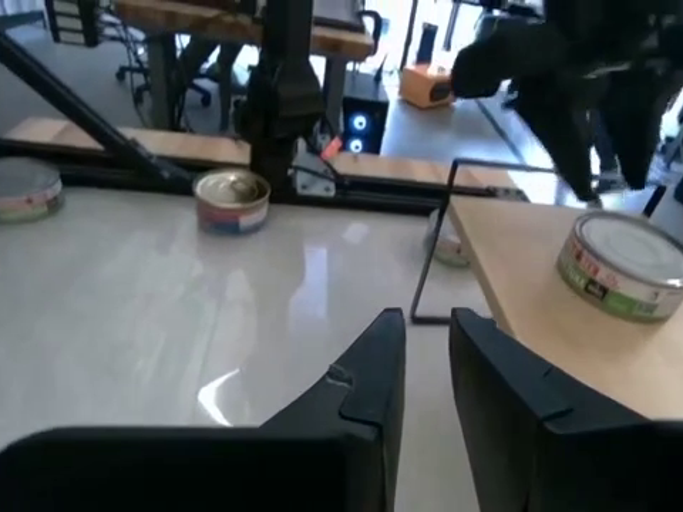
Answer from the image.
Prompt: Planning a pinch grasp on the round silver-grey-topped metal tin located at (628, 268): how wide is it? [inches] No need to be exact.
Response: 3 in.

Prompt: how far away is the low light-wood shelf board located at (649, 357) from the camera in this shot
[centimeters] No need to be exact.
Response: 28 cm.

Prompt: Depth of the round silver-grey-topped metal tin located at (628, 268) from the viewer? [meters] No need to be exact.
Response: 0.29 m.

